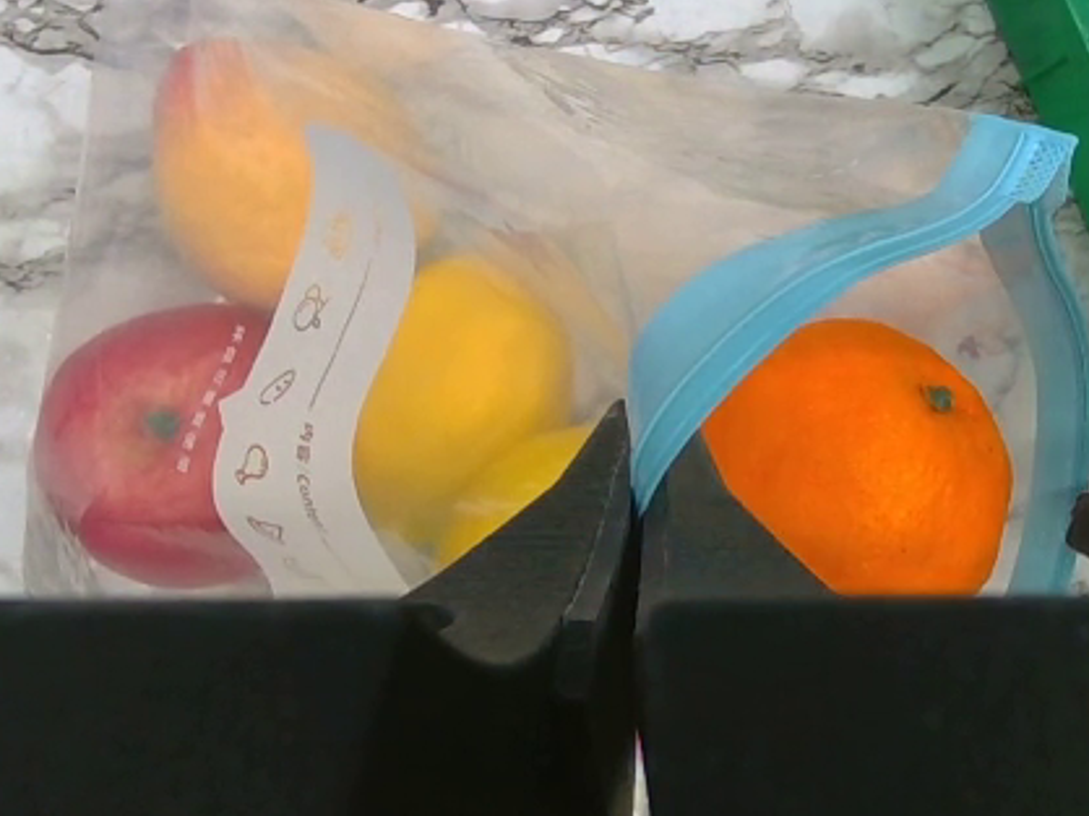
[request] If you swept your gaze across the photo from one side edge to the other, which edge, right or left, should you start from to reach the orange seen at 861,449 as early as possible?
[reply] right
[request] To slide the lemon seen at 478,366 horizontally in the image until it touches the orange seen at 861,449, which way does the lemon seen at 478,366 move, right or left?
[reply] right
